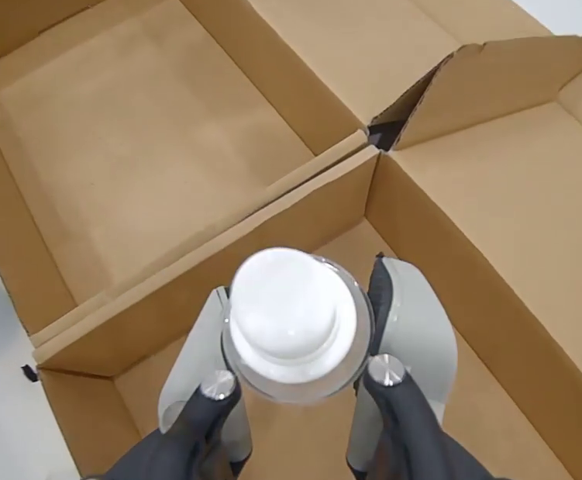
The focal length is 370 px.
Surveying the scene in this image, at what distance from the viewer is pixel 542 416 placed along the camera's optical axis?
0.187 metres

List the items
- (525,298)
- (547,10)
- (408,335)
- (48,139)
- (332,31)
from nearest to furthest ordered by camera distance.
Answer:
1. (408,335)
2. (525,298)
3. (332,31)
4. (48,139)
5. (547,10)

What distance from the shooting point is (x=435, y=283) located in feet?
0.743

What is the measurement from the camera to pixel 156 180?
29.2 cm

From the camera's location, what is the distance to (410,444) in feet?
0.221

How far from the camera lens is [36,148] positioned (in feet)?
1.027

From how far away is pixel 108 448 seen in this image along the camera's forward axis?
18.1 cm

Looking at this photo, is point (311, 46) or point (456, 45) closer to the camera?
point (311, 46)

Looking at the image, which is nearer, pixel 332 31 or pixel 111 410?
pixel 111 410

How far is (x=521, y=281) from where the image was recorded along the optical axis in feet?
0.569

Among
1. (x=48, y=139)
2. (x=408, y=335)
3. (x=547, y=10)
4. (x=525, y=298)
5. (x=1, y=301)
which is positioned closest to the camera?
(x=408, y=335)

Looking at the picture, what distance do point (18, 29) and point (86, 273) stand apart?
0.248 metres

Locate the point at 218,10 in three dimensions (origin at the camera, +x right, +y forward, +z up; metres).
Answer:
(-0.057, 0.308, 0.177)

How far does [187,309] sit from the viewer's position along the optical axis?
0.220 meters

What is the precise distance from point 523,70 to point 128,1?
1.146 ft

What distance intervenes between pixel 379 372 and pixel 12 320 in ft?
0.626

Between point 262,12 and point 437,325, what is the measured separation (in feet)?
0.795

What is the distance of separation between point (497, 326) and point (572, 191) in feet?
0.362

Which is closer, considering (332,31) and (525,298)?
(525,298)

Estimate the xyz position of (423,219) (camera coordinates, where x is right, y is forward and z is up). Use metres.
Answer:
(0.073, 0.208, 0.012)

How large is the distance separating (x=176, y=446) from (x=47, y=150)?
0.315 m

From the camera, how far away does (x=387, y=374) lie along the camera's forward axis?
0.083 meters

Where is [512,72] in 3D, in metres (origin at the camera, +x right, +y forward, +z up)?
(0.135, 0.226, 0.103)
